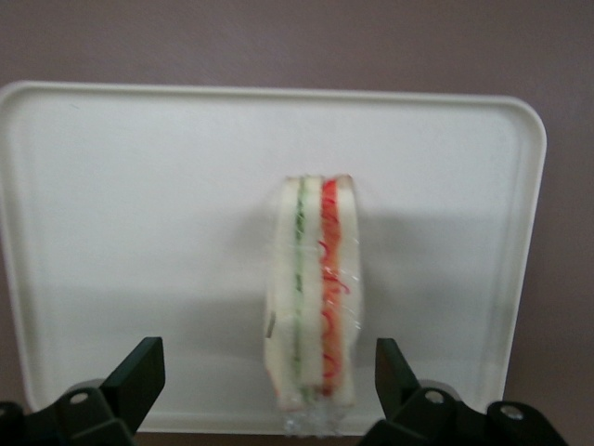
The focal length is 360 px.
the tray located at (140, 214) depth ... 0.261 m
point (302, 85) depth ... 0.244 m
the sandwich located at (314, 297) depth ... 0.203 m
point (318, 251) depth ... 0.208 m
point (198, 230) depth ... 0.264 m
